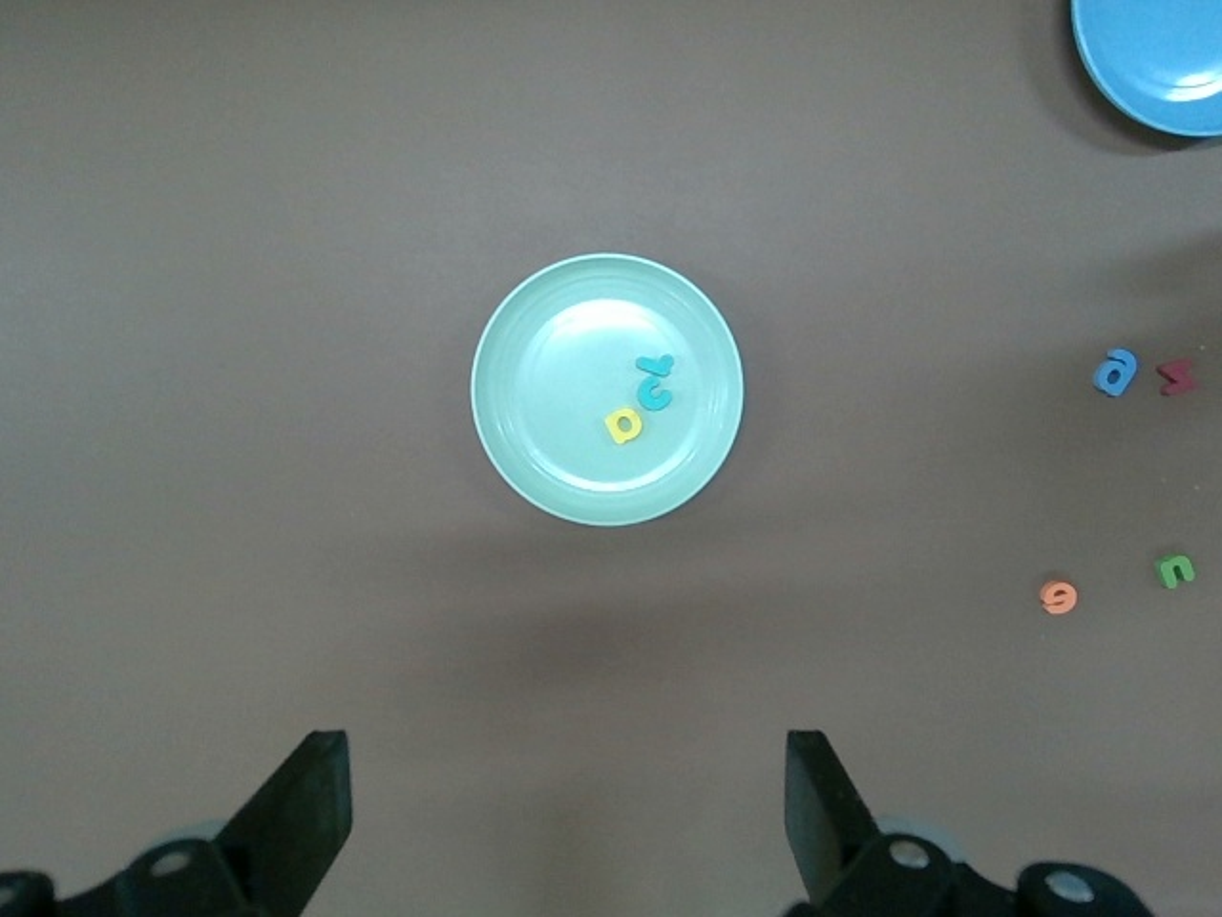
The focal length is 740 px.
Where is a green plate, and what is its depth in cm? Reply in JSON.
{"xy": [566, 339], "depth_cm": 55.0}
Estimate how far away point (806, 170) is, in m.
0.541
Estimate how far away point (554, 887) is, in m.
0.620
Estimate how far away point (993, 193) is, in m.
0.544
